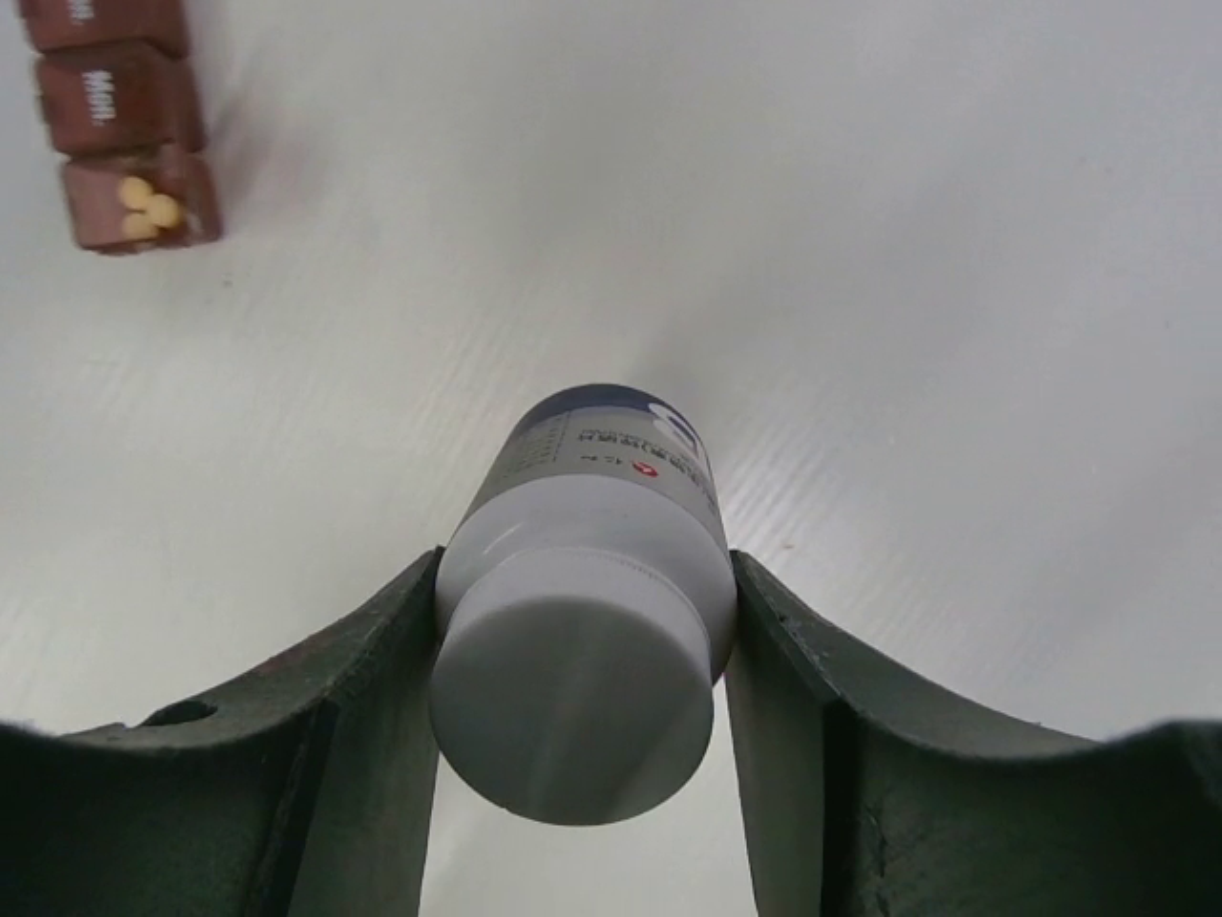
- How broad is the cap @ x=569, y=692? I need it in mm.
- A gripper closing on the cap @ x=569, y=692 needs an opening of about 38 millimeters.
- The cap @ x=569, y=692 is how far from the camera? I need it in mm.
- The camera sees the cap @ x=569, y=692 at a depth of 99 millimeters.
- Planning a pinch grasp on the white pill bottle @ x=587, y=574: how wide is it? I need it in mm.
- Edge to edge, the white pill bottle @ x=587, y=574 spans 46 millimeters.
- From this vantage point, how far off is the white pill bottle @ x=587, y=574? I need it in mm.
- The distance from the camera to the white pill bottle @ x=587, y=574 is 98 millimeters.
